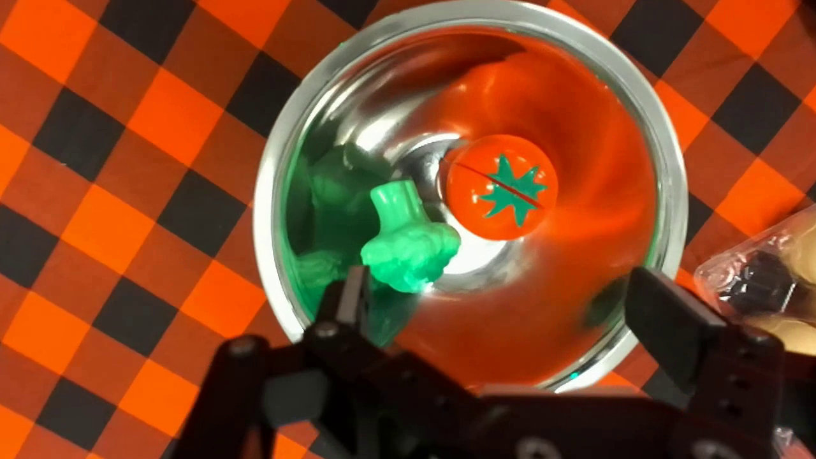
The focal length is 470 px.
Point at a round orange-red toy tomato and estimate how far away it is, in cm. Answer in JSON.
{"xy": [475, 201], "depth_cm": 23.7}
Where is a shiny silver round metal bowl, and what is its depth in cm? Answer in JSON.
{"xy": [672, 190], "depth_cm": 20.1}
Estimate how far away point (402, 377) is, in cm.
9.2
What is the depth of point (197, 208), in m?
0.286
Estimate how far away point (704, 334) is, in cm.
12.4
